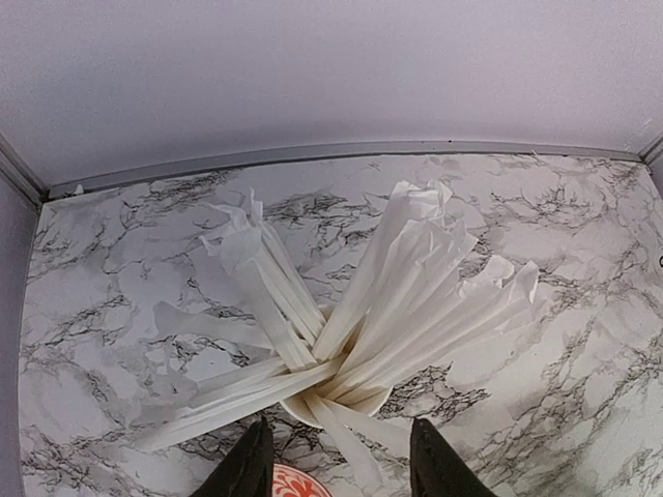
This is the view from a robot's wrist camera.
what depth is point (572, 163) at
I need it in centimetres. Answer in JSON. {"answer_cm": 49.7}
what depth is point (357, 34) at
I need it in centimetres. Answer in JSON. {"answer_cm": 31.9}
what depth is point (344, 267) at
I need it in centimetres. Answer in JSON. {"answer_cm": 38.0}
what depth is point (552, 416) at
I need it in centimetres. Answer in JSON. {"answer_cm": 32.2}
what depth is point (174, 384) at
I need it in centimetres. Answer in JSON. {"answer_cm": 31.1}
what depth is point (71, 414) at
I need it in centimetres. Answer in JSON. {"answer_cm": 28.0}
